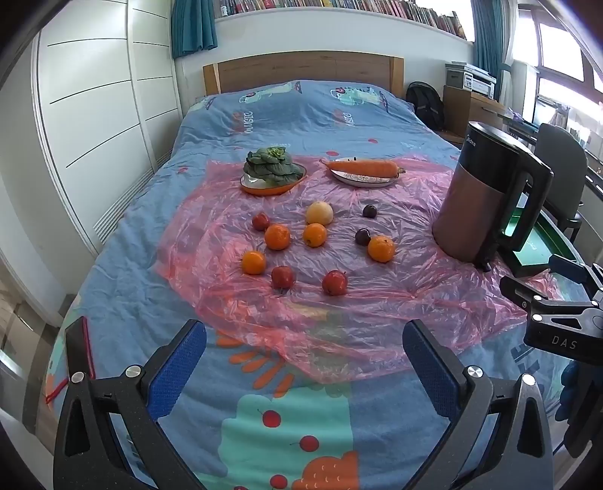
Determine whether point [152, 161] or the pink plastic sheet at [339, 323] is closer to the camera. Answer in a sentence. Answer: Between point [152, 161] and the pink plastic sheet at [339, 323], the one that comes first in depth is the pink plastic sheet at [339, 323].
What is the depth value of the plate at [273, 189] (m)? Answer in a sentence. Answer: The z-distance from the camera to the plate at [273, 189] is 0.51 m.
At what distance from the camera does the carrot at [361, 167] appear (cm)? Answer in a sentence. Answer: The distance from the camera to the carrot at [361, 167] is 55 cm.
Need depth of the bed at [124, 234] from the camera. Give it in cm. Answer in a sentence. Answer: Measured from the camera, the bed at [124, 234] is 47 cm away.
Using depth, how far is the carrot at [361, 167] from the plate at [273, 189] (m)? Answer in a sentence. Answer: A straight line from the carrot at [361, 167] to the plate at [273, 189] would be 0.23 m long.
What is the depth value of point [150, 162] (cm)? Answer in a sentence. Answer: Point [150, 162] lies at roughly 111 cm from the camera.
